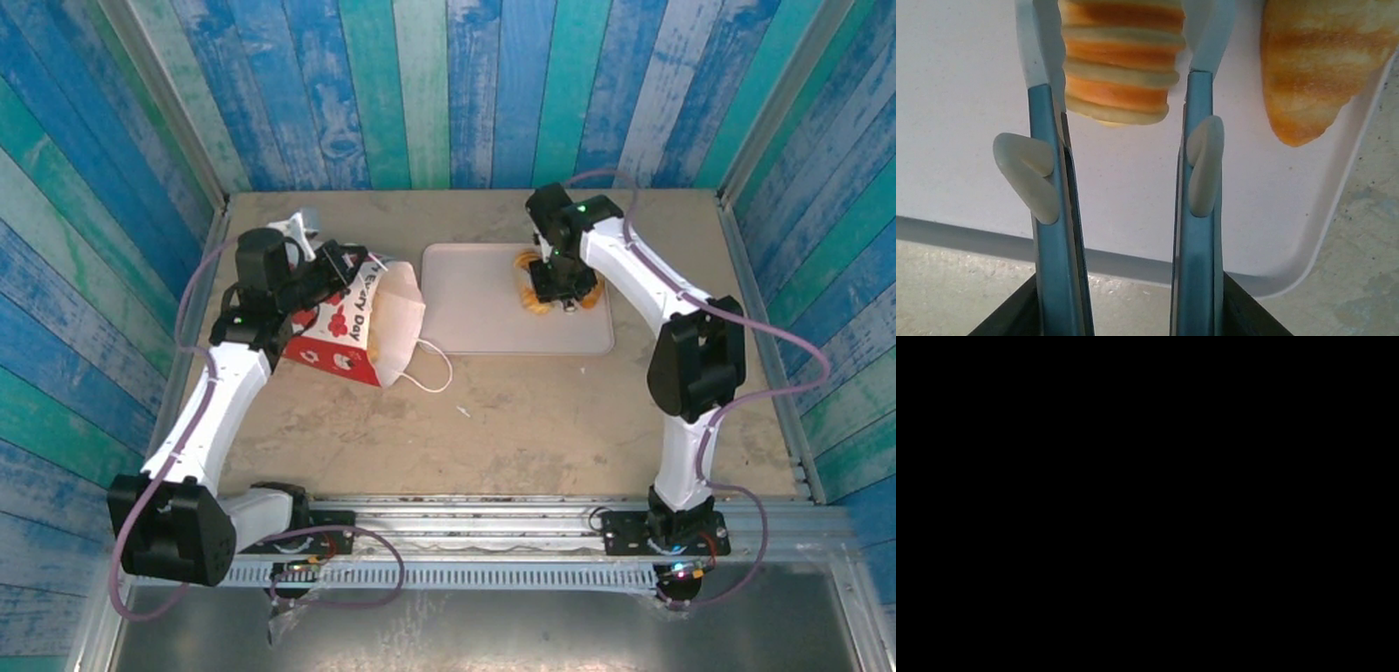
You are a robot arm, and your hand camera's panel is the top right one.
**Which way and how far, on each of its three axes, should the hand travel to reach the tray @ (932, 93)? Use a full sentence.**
To touch the tray @ (932, 93), the robot must shift its gripper 110 mm to the left, 23 mm up and 117 mm forward.

